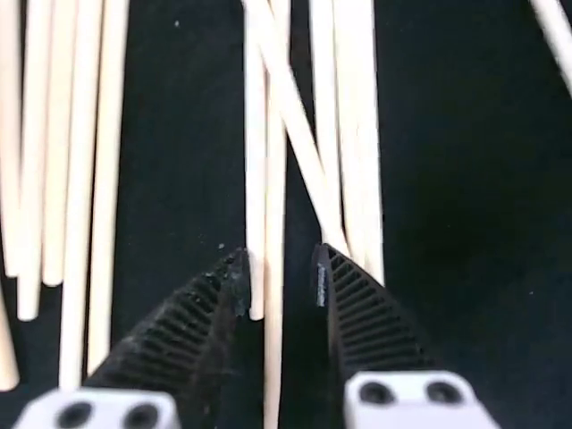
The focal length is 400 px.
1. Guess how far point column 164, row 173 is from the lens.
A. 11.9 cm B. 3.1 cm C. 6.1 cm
A
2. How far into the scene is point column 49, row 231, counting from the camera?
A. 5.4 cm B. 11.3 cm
B
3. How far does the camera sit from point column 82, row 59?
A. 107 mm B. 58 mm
A
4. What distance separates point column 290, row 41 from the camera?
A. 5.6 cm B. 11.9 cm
B
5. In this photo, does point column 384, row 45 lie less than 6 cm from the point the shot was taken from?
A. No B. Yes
A
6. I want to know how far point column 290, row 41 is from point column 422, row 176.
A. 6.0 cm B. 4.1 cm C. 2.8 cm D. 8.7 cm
A
